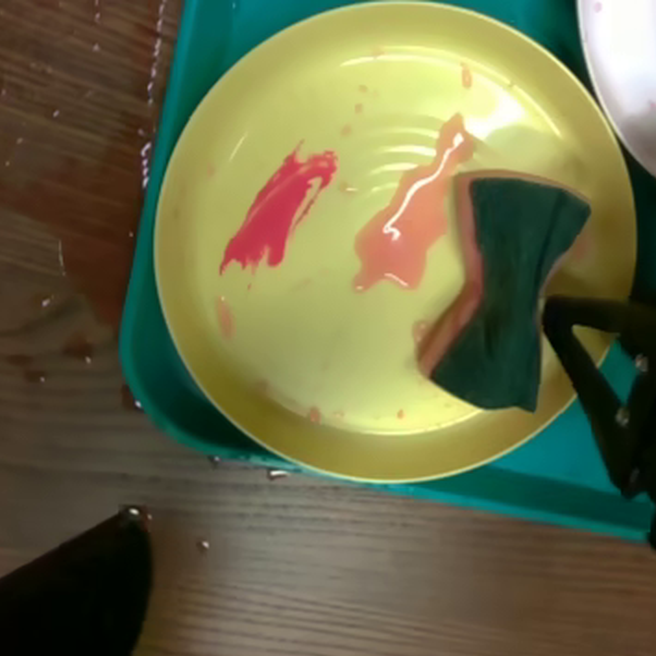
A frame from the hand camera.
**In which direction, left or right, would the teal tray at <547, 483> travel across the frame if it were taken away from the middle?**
right

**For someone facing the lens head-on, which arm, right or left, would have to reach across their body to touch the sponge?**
right

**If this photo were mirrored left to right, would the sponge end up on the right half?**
no

